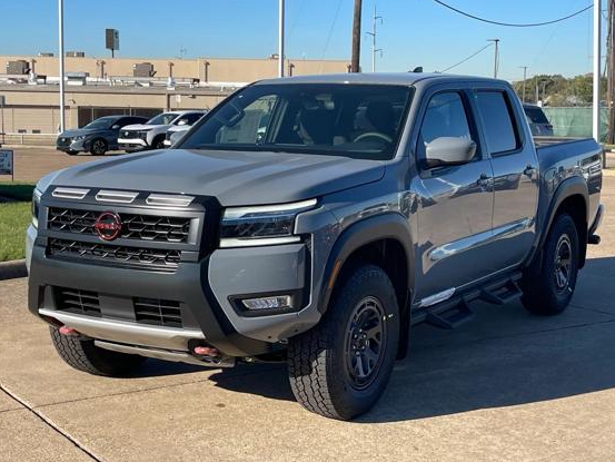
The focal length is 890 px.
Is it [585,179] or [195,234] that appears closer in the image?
[195,234]

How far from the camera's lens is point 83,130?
34252 millimetres

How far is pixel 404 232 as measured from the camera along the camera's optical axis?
17.2 feet

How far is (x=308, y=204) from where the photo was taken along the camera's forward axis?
4.54 meters

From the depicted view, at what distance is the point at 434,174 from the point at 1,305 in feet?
13.5

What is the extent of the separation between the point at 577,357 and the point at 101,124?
30.6m

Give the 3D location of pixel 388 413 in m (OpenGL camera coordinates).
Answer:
(0.48, -1.07, -5.23)

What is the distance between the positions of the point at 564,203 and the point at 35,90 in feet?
188

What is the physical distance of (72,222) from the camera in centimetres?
476

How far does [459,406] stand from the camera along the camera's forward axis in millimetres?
5367

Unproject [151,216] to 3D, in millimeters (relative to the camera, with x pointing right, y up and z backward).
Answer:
(-783, 73, -4517)

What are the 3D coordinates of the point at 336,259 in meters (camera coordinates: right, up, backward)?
(0.15, -0.15, -4.63)

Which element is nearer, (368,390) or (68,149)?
(368,390)

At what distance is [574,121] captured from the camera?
165ft

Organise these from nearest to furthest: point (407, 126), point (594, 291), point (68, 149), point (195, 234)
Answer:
point (195, 234), point (407, 126), point (594, 291), point (68, 149)

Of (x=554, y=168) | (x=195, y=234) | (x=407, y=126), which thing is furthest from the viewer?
(x=554, y=168)

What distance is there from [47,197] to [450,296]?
275cm

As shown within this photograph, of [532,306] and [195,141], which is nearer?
[195,141]

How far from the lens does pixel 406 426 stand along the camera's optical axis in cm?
501

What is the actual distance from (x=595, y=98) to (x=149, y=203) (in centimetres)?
2357

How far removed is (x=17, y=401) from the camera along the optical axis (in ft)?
17.4

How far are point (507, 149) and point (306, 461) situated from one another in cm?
333

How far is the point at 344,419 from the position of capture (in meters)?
5.02
